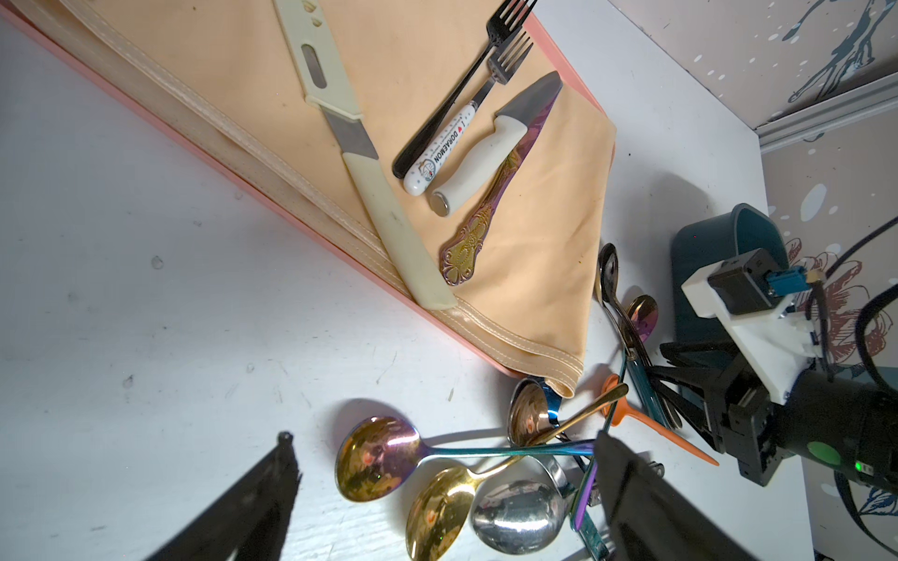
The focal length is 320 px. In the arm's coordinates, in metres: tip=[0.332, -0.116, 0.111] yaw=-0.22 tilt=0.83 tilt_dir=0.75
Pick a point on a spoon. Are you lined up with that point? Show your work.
Spoon: pixel (441, 507)
Going straight down, the gripper lands at: (355, 399)
Error right in the image ≈ 0.048 m
Error up in the image ≈ -0.057 m
Image right, in the arm's axes = (cos(yaw), sin(yaw)) = (cos(-0.22), sin(-0.22)) = (0.976, -0.218)
Image up, in the arm's axes = (-sin(yaw), cos(yaw)) = (0.218, 0.976)
Move = error right × image right + error up × image up = 0.048 × (0.976, -0.218) + (-0.057) × (0.218, 0.976) = (0.034, -0.066) m
Goal = tip + move = (0.332, -0.116) + (0.034, -0.066) = (0.366, -0.182) m
Distance to move = √(0.034² + (-0.066)²) = 0.074 m
Lined up (within 0.02 m)? 0.074 ≥ 0.02, so no
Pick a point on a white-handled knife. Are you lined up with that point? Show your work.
White-handled knife: pixel (329, 92)
Going straight down, the gripper lands at: (355, 399)
Error right in the image ≈ -0.028 m
Error up in the image ≈ 0.162 m
Image right, in the arm's axes = (cos(yaw), sin(yaw)) = (cos(-0.22), sin(-0.22)) = (0.976, -0.218)
Image up, in the arm's axes = (-sin(yaw), cos(yaw)) = (0.218, 0.976)
Move = error right × image right + error up × image up = -0.028 × (0.976, -0.218) + 0.162 × (0.218, 0.976) = (0.008, 0.164) m
Goal = tip + move = (0.332, -0.116) + (0.008, 0.164) = (0.340, 0.048) m
Distance to move = √(0.008² + 0.164²) = 0.164 m
Lined up (within 0.02 m)? 0.164 ≥ 0.02, so no
